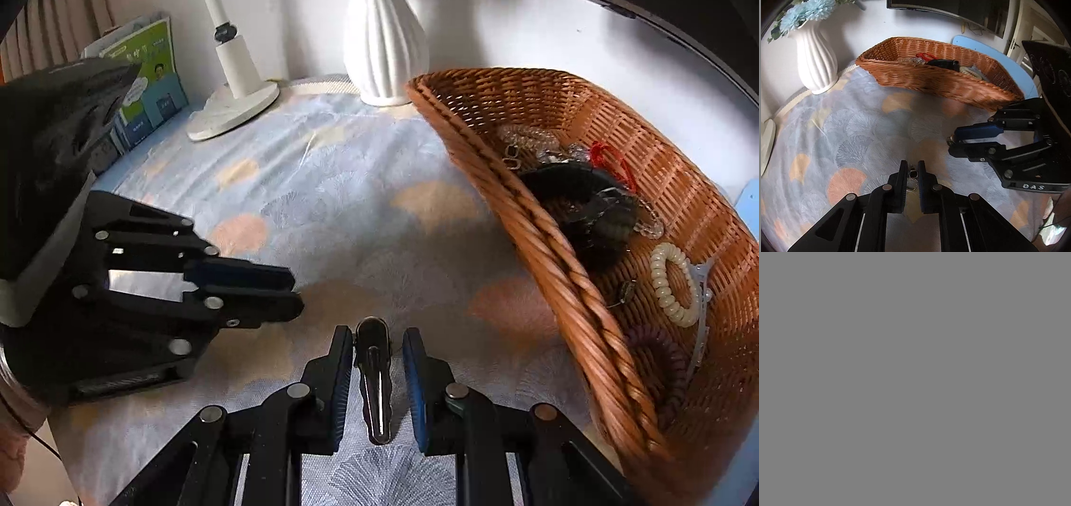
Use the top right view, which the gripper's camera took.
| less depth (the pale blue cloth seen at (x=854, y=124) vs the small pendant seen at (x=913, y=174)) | The small pendant. |
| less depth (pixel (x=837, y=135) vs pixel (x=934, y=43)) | Pixel (x=837, y=135). |
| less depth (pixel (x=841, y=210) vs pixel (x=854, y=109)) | Pixel (x=841, y=210). |
